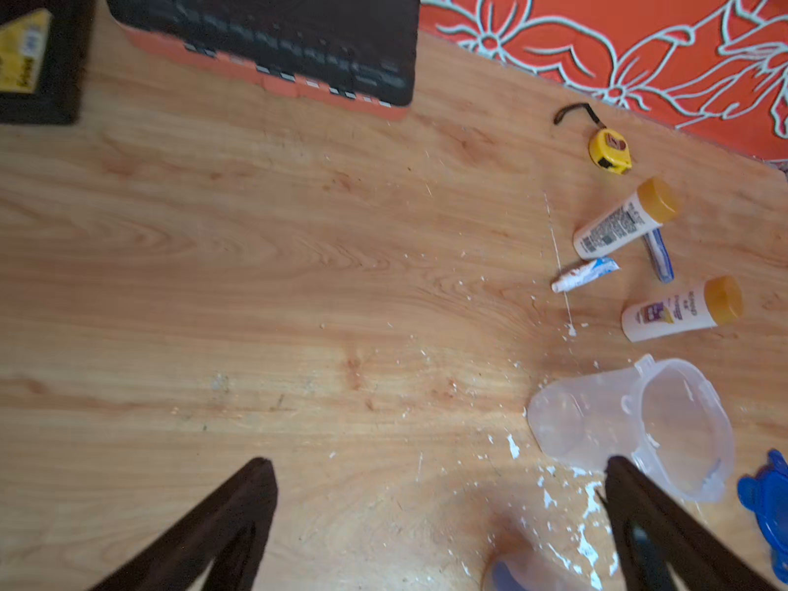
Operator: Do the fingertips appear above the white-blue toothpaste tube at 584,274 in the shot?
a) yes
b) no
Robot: b) no
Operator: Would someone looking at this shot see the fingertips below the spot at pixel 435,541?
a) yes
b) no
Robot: b) no
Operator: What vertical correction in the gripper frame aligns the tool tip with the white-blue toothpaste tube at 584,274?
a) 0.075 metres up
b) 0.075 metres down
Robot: b) 0.075 metres down
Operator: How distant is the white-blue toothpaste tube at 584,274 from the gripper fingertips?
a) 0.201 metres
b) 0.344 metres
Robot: b) 0.344 metres
